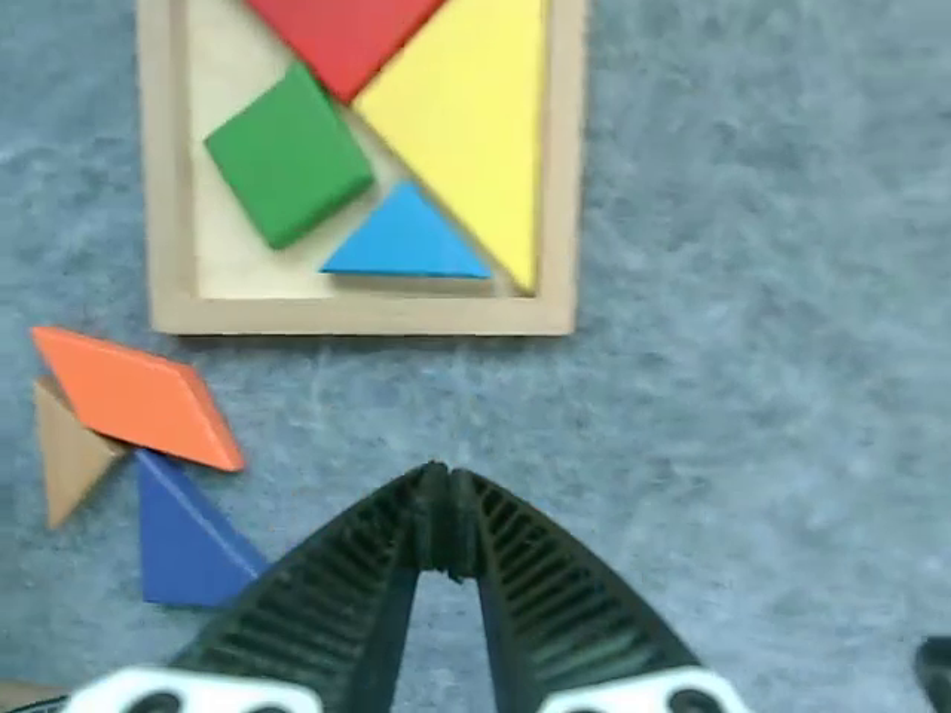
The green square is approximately 3.5 cm in width.
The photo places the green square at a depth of 17.8 cm.
